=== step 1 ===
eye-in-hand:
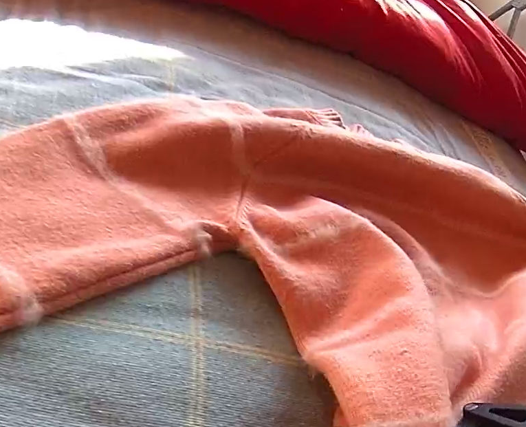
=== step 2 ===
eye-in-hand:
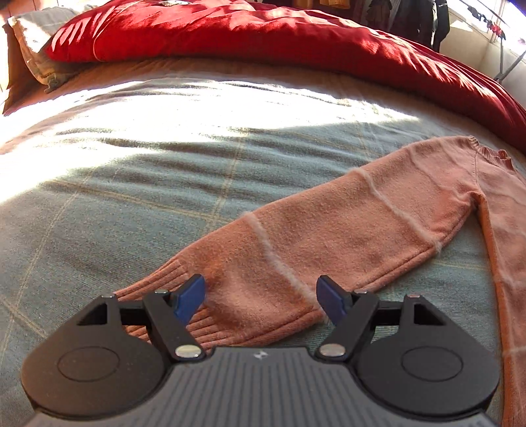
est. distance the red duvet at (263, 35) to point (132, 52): 0.315 metres
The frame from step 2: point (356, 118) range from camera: 0.337 metres
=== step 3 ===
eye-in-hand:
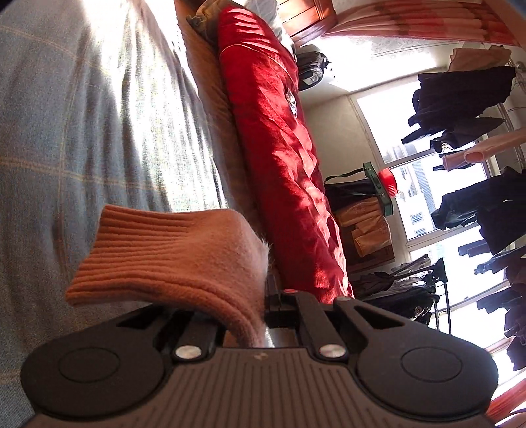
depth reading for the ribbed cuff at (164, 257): 0.091 metres
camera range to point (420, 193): 1.867 metres
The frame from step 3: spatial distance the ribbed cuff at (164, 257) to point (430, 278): 1.799 metres
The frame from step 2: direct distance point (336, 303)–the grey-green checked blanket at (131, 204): 0.185 metres
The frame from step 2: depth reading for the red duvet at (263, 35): 0.394 metres
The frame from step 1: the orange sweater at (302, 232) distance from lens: 0.343 metres
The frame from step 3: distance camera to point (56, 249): 0.140 metres
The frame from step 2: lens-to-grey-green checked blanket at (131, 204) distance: 0.198 metres
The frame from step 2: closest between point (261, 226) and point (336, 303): point (336, 303)
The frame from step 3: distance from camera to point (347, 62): 1.476 metres
